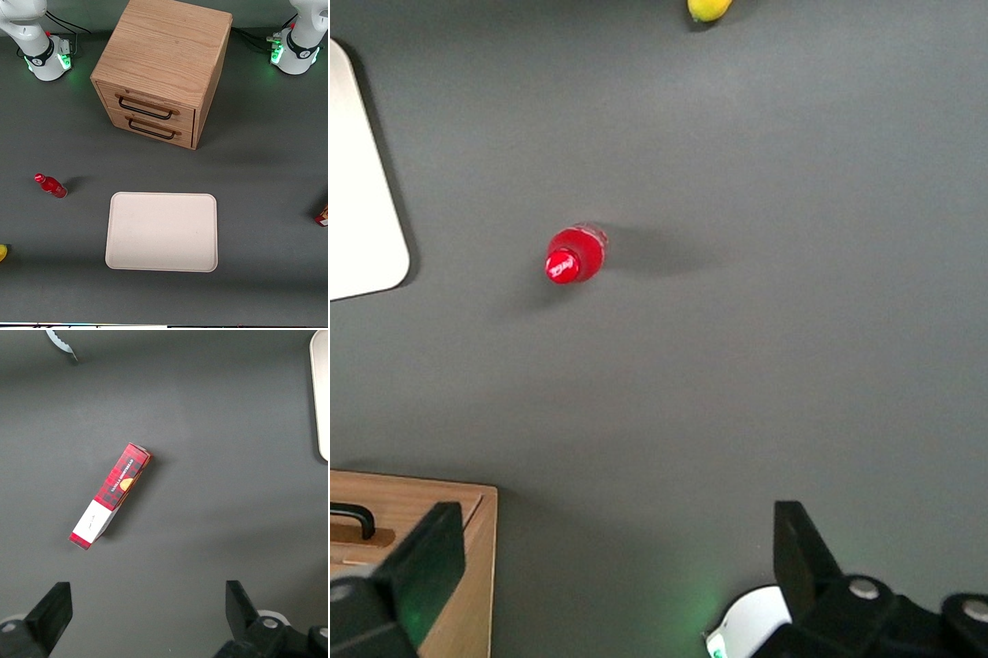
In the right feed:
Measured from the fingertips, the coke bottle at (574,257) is 12 in away.
